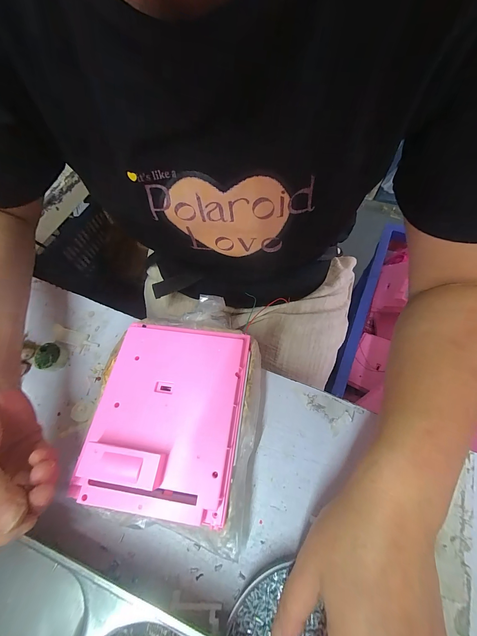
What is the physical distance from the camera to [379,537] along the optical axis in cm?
15.2

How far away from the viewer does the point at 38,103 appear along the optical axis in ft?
0.576

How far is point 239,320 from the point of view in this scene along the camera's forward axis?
15.18 inches

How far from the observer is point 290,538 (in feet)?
0.745

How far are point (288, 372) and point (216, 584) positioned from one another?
216 mm

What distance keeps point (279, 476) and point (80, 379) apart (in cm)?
24.8

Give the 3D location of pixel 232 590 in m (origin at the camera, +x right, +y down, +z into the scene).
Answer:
(-0.005, 0.228, 0.215)

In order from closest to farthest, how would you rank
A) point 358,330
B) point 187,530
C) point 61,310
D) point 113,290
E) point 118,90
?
point 118,90, point 187,530, point 61,310, point 358,330, point 113,290

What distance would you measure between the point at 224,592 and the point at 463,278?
1.092 ft

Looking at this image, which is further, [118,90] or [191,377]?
[191,377]

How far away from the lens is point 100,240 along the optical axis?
964mm

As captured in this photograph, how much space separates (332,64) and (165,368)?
0.244 meters

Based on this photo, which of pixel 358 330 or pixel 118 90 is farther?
pixel 358 330

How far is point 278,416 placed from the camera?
272 millimetres

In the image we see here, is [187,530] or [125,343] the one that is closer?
[187,530]

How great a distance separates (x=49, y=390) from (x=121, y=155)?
0.273m

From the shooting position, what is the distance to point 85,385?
11.89 inches

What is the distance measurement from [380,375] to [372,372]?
1.9 cm

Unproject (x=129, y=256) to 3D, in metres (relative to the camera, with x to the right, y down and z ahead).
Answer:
(-0.384, -0.219, 0.908)

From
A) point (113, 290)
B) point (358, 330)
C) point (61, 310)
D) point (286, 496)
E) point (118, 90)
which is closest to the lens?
point (118, 90)

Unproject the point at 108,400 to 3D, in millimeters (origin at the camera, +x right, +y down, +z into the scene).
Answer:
(-118, 75, 233)

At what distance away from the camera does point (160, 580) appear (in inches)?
8.69

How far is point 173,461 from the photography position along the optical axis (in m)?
0.207
